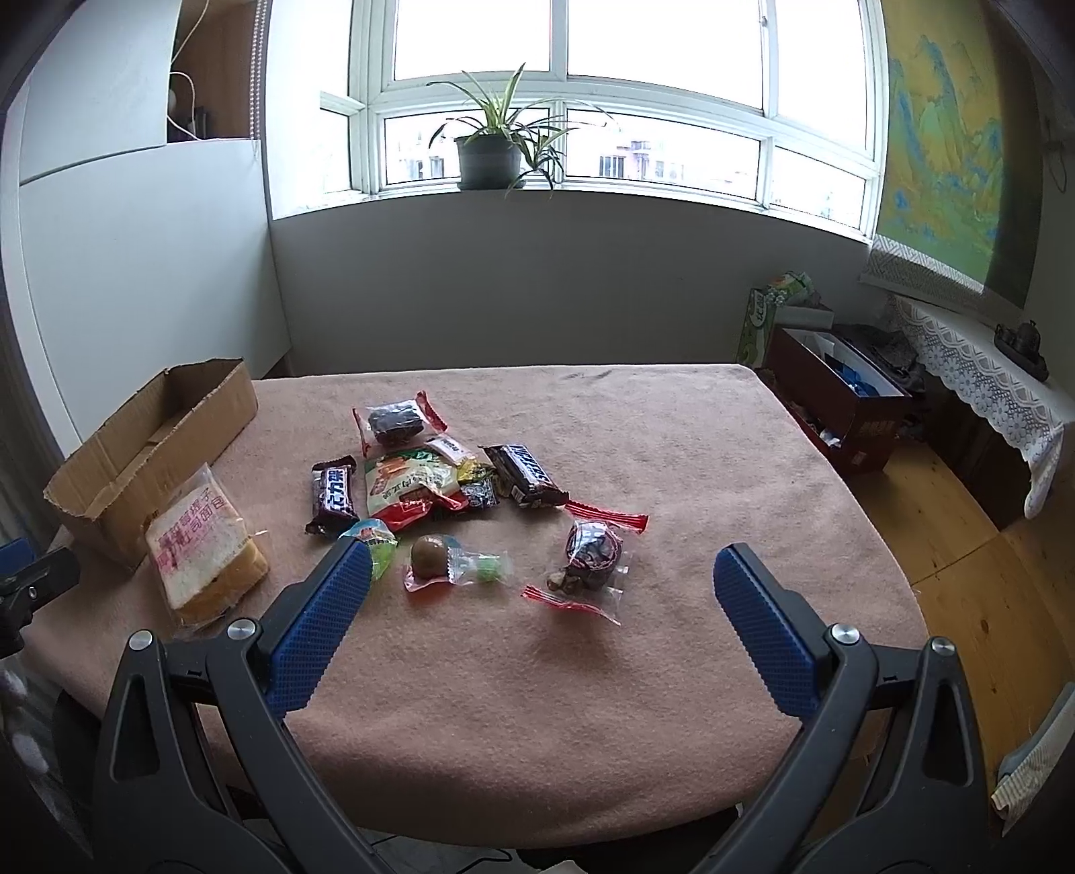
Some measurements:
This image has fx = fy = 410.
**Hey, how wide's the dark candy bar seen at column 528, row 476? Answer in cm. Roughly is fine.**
3 cm

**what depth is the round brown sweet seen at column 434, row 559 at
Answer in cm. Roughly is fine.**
24 cm

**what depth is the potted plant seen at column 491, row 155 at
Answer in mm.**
695 mm

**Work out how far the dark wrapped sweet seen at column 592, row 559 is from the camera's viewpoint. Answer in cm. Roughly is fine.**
22 cm

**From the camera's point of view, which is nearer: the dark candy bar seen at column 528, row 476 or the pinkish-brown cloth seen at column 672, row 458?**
the dark candy bar

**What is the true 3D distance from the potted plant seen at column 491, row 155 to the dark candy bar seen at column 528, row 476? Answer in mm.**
706 mm

